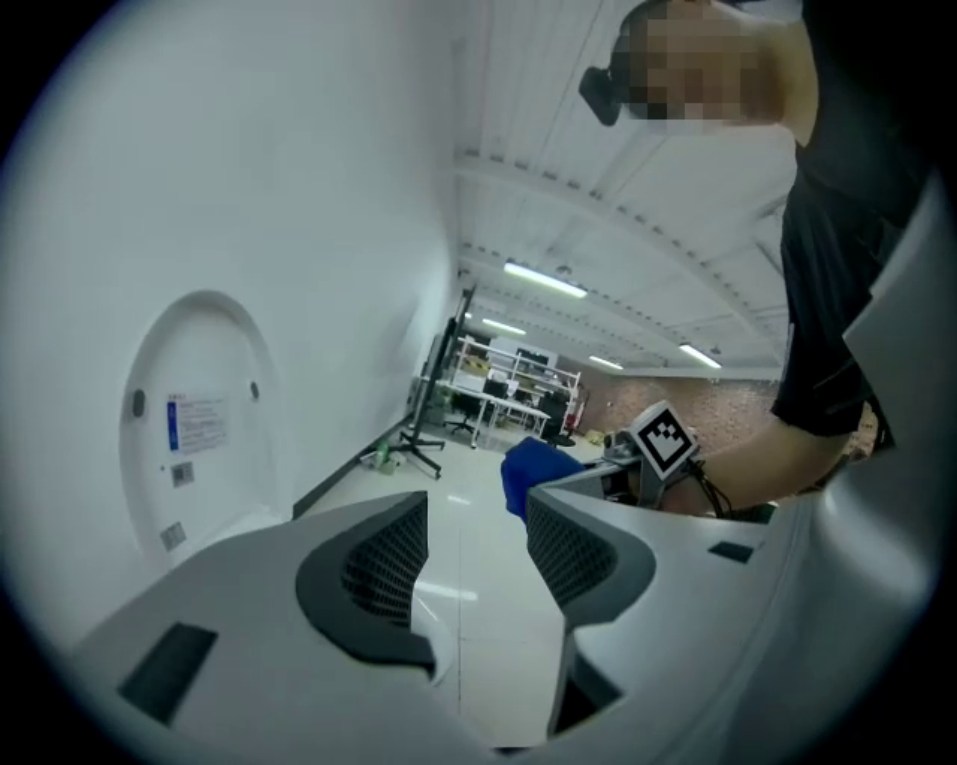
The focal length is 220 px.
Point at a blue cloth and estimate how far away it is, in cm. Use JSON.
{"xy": [533, 463], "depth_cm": 25.0}
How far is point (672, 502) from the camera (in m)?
0.188
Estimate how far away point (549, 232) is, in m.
2.524
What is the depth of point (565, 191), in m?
1.699
